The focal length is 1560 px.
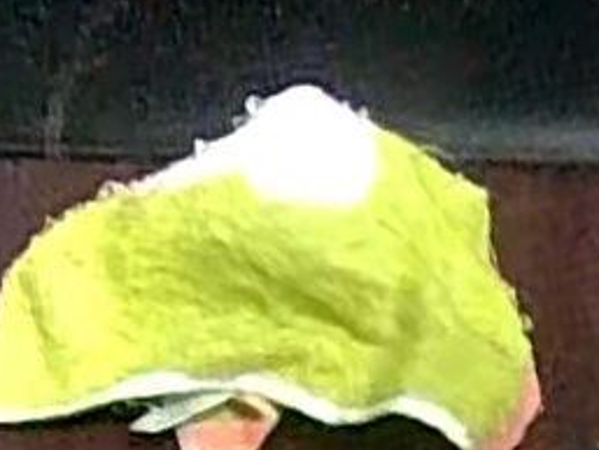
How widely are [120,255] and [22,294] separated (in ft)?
0.144

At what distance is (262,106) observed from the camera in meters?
0.549

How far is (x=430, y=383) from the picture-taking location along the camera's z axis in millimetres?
486

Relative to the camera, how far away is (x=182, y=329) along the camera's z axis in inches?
20.94

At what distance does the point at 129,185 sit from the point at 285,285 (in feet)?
0.268

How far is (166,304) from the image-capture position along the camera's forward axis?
0.541 m

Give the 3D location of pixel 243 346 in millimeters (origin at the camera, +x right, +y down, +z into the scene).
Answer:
(-19, 41, 520)

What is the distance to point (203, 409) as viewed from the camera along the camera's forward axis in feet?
1.702

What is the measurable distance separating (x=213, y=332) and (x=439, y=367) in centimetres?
8.0

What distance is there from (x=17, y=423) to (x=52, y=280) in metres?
0.060

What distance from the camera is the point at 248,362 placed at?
51.8 centimetres

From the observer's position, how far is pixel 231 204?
0.532 metres

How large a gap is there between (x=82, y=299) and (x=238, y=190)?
0.246 ft

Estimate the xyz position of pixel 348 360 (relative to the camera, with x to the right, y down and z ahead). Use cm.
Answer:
(1.6, 4.5, 51.4)

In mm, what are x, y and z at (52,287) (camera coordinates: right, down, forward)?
(-90, 23, 567)

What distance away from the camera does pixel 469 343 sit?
19.96 inches

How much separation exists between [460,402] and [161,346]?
11.0cm

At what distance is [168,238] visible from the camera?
0.544 m
